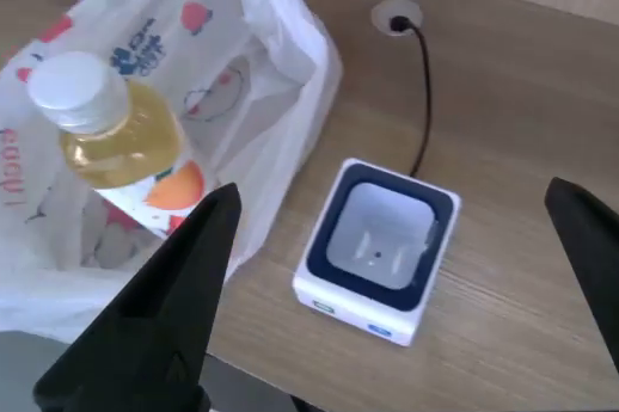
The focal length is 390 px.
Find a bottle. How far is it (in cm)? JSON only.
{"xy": [127, 149], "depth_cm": 21.1}
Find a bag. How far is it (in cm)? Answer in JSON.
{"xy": [236, 57], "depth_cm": 39.9}
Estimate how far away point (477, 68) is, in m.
0.412
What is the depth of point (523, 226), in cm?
33.8
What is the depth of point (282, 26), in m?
0.361
